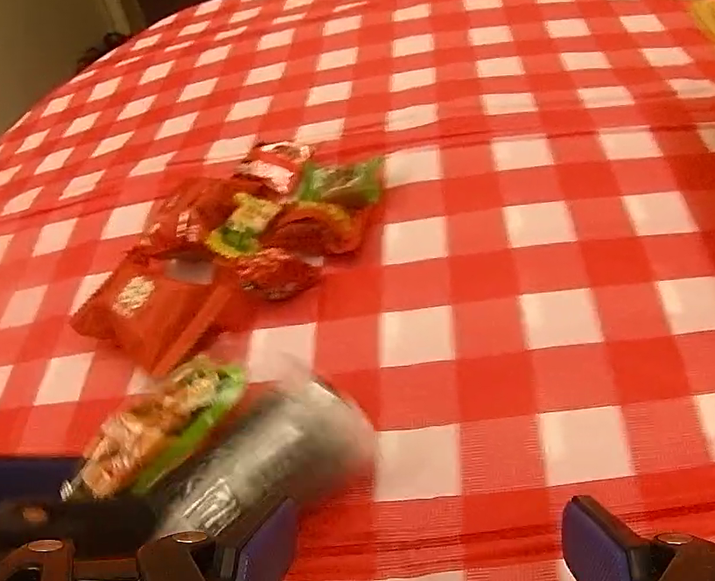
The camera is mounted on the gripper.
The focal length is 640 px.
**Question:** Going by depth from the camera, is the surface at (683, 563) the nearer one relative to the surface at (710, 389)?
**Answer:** Yep.

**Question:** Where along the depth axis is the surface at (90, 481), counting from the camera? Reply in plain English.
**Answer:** I'd estimate 18 cm.

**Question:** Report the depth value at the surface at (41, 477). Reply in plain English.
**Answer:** Roughly 19 cm.

